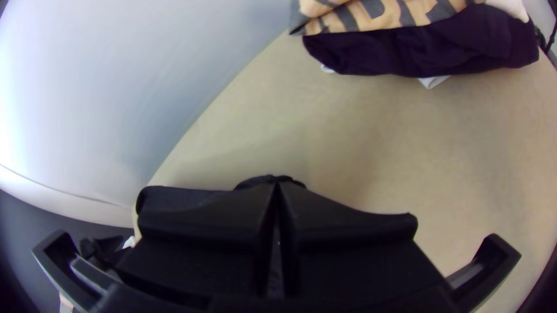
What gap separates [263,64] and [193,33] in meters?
0.203

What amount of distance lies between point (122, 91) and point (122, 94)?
1.2 cm

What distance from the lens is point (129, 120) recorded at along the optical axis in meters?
0.493

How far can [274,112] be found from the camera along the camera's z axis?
304 millimetres

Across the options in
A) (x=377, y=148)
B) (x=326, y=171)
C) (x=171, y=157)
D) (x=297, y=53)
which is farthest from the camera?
(x=171, y=157)

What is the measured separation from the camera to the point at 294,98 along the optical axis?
0.290 metres

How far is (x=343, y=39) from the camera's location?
0.184 metres

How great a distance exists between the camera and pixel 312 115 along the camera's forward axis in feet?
0.865

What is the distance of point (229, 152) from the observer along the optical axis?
13.43 inches

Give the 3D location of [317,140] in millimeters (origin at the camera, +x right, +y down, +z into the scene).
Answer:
(49, 10, 248)

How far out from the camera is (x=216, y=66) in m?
0.490

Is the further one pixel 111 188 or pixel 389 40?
pixel 111 188

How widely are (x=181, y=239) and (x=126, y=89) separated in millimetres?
564

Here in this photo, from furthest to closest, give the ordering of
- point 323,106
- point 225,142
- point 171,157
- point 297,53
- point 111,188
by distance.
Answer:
point 111,188
point 171,157
point 225,142
point 297,53
point 323,106

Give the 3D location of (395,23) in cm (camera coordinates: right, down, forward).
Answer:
(11.0, -10.3, 14.2)

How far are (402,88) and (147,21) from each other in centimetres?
49.2

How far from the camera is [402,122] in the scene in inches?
7.45

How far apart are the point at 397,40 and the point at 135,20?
0.483 metres

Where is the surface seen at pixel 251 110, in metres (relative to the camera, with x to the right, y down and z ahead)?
(-0.047, -0.037, 0.337)

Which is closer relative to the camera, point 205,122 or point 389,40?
point 389,40

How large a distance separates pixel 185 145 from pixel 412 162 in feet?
1.511

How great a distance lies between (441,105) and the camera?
16.4 cm

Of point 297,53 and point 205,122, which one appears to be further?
point 205,122
